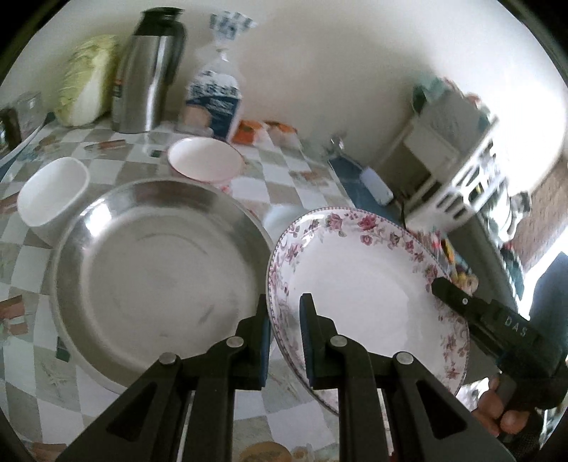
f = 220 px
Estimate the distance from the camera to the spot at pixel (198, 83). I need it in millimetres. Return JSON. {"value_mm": 303}
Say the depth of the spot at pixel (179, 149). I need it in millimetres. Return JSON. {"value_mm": 271}
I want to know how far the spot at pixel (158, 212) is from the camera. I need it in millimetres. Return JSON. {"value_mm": 224}
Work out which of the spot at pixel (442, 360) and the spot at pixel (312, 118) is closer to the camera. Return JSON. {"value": "spot at pixel (442, 360)"}
